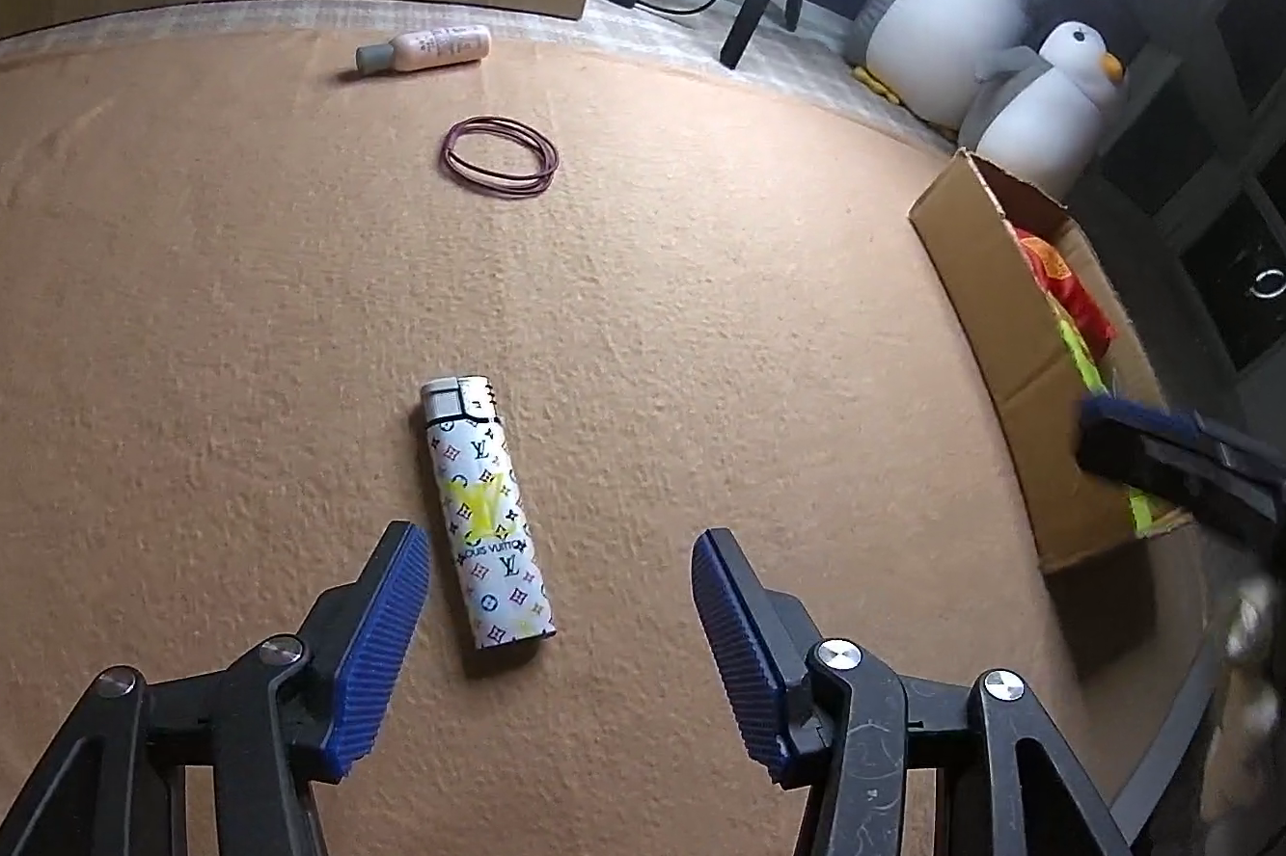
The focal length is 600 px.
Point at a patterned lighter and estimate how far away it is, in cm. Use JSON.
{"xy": [487, 515], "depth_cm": 16.6}
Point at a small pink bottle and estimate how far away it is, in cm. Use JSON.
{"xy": [427, 50], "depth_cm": 27.3}
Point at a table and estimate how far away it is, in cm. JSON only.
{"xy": [172, 349], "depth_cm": 17.3}
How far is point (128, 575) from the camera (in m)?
0.135
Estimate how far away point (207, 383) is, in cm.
17.2
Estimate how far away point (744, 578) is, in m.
0.102
